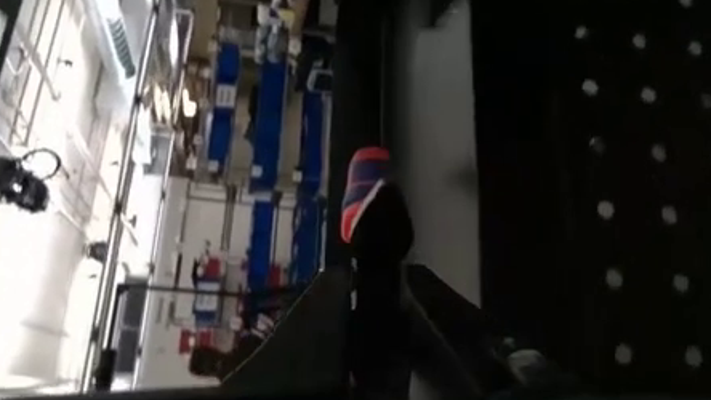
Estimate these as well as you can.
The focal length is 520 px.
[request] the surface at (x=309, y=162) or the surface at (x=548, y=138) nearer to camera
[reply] The surface at (x=548, y=138).
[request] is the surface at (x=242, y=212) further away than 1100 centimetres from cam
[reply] Nope.
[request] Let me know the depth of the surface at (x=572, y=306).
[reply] Approximately 22 centimetres.
